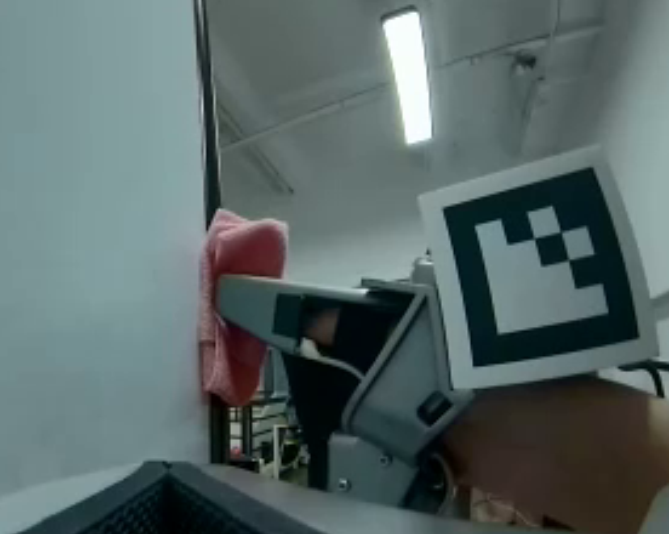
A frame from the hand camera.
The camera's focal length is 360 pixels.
proximity winner the point at (246, 350) vs the point at (13, 188):
point at (13, 188)
spatial distance the point at (473, 263) to the cloth seen at (243, 251) (cm):
12.1
the cloth seen at (243, 251) camera distance (cm):
20.2
camera proximity the point at (413, 219) vs the point at (3, 40):
point at (3, 40)
